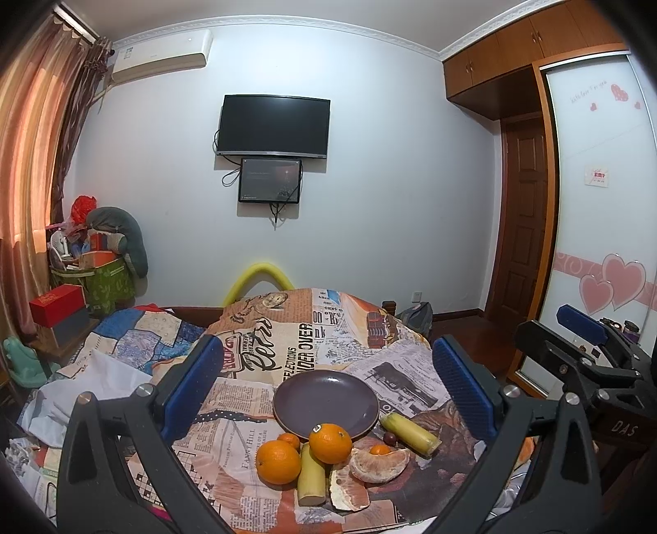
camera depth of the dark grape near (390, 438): 33.4 centimetres
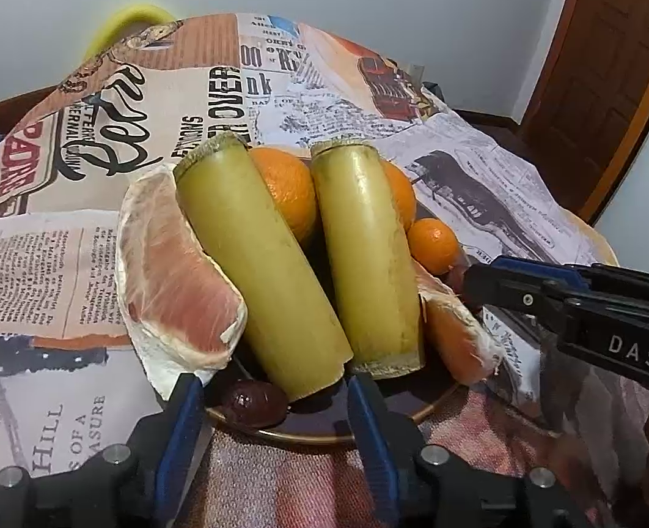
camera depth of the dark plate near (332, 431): 14.0 centimetres
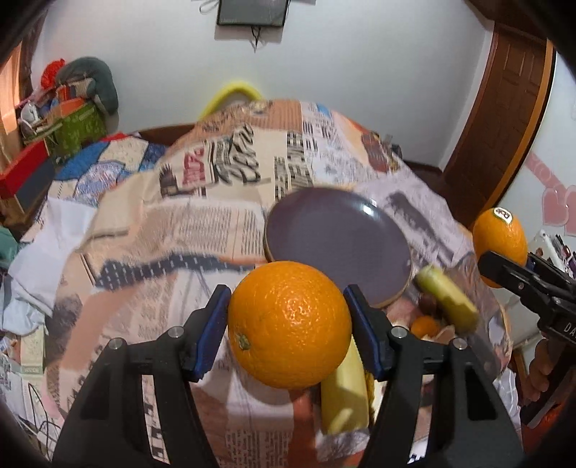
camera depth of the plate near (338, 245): 27.8 centimetres
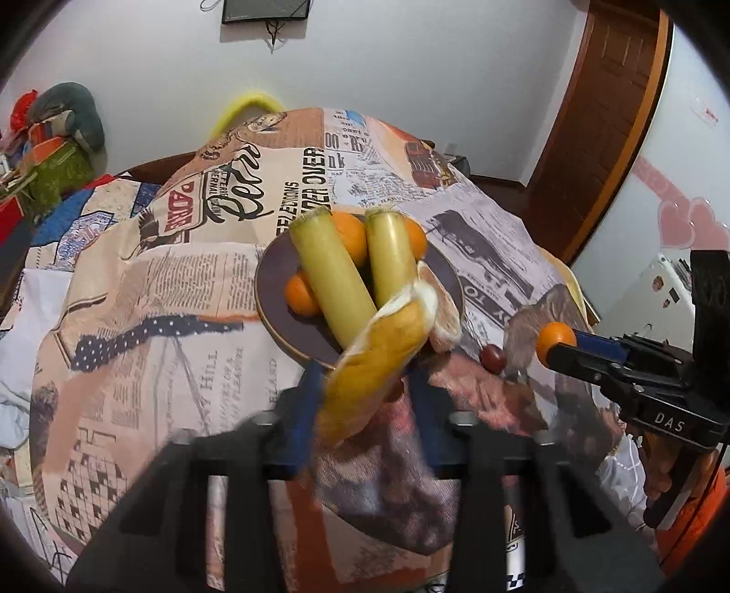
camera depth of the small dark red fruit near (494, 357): 22.0 centimetres
